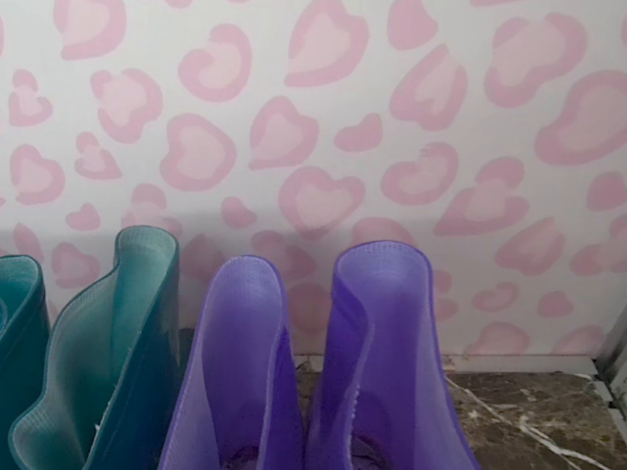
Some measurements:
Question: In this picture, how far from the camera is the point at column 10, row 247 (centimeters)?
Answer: Around 48.8 cm.

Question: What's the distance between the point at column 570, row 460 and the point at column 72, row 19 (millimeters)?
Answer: 556 mm

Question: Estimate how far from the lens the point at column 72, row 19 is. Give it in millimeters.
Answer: Roughly 375 mm from the viewpoint.

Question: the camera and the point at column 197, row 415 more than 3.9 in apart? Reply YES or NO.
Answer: YES

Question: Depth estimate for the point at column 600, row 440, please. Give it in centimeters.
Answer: Maybe 55.8 cm.

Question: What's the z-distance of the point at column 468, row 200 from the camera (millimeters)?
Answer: About 516 mm from the camera.

